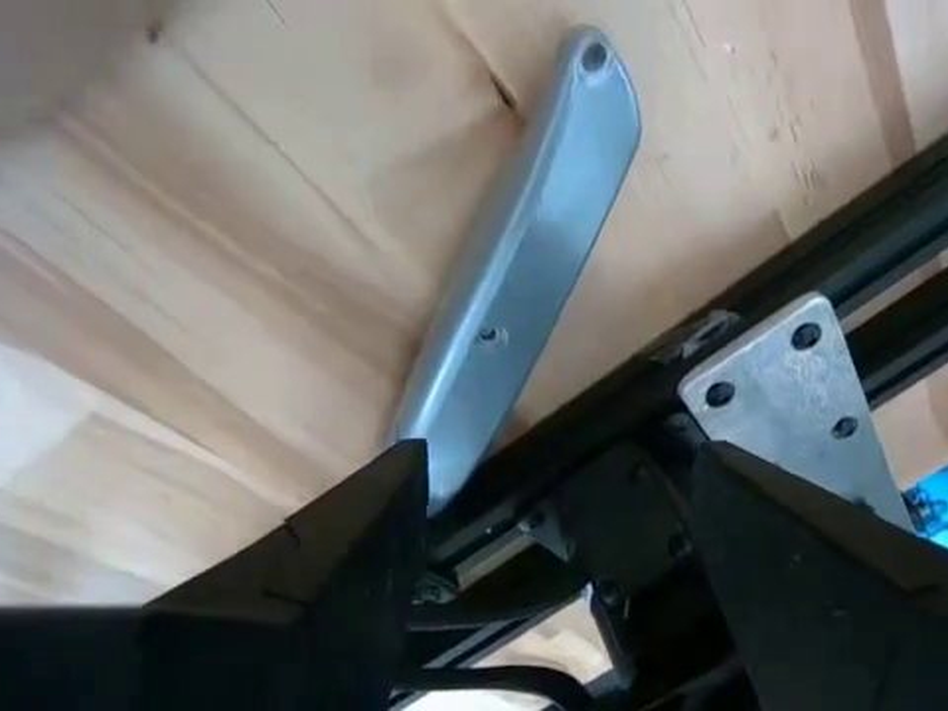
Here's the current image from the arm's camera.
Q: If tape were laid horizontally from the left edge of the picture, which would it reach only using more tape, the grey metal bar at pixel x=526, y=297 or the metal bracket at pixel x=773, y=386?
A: the metal bracket
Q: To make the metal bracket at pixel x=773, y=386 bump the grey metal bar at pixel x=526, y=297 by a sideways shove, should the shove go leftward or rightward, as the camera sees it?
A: leftward
